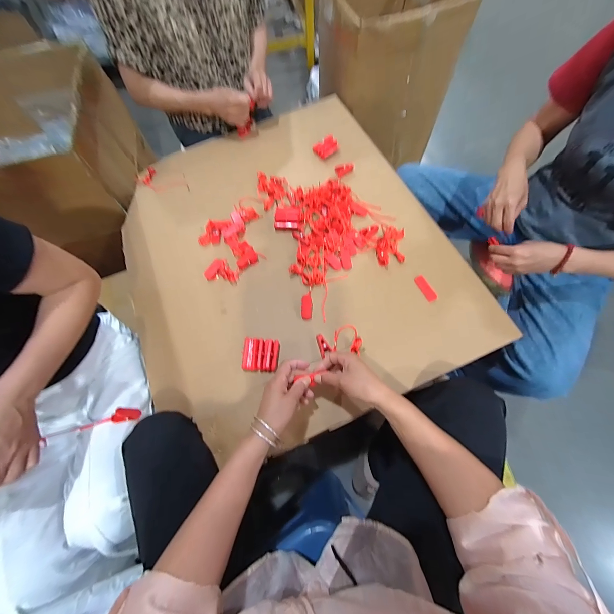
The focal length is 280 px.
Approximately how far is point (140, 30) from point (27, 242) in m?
0.606

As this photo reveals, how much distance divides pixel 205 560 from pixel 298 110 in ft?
3.404

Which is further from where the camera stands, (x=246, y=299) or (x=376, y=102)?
(x=376, y=102)

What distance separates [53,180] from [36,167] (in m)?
0.039

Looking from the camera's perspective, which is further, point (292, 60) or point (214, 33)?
point (292, 60)

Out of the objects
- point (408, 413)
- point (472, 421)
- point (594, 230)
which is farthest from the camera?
point (594, 230)

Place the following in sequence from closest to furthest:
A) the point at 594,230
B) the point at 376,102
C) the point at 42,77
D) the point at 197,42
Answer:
the point at 594,230 → the point at 197,42 → the point at 376,102 → the point at 42,77

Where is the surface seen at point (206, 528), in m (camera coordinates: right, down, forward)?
(-0.116, 0.257, 0.329)

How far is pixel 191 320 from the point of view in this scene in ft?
1.951

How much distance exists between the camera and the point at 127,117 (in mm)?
1076

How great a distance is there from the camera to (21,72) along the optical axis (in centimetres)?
95.5

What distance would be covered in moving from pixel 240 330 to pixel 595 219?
0.755m

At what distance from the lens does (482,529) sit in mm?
326

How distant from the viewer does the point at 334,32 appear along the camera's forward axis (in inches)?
31.97

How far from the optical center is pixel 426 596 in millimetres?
361

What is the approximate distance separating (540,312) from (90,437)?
3.036 ft

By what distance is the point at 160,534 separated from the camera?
427mm

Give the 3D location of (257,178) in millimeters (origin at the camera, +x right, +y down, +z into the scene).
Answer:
(-130, -335, 739)

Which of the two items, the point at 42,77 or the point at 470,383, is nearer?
the point at 470,383

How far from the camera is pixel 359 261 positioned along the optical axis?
24.92 inches

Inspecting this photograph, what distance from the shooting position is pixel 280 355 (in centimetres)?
55.8

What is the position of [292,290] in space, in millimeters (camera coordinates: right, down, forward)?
(-31, -36, 610)

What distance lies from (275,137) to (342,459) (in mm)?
952
